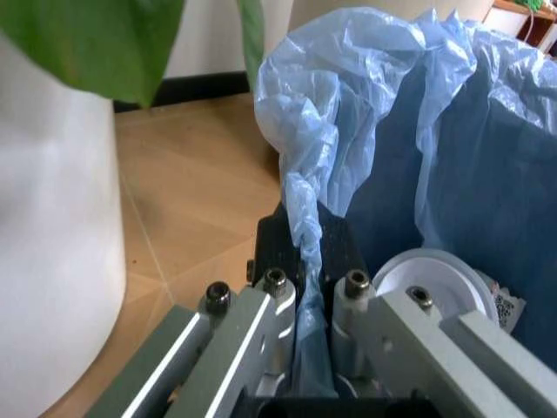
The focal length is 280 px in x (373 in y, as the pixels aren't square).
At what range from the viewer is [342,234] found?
0.384 feet

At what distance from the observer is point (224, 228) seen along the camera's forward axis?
638 millimetres

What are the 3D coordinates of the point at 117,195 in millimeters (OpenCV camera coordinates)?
(-221, -15, 388)

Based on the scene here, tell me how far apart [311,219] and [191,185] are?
2.039ft

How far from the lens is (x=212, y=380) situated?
0.065 meters

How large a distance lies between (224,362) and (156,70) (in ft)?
0.590

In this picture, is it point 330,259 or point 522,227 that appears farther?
point 522,227

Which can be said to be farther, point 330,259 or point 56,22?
point 56,22

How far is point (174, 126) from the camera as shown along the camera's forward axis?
79.4 cm

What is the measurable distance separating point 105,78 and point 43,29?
0.115ft

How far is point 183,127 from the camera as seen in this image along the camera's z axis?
80.5 centimetres

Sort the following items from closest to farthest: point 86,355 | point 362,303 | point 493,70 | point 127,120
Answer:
point 362,303, point 493,70, point 86,355, point 127,120

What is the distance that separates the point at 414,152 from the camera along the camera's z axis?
0.188 meters

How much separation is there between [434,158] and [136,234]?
545 millimetres

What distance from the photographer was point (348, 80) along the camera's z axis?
12.2cm

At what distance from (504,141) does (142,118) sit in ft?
2.638

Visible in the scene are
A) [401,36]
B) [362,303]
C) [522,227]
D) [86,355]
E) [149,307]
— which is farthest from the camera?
[149,307]

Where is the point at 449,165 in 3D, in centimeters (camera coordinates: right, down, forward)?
(12.0, -2.3, 19.5)

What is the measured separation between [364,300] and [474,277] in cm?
16.2

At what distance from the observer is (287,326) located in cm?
9.5

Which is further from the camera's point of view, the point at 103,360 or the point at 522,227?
the point at 103,360

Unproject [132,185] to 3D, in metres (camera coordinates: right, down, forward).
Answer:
(-0.326, -0.042, 0.636)

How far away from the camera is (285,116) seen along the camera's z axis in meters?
0.118
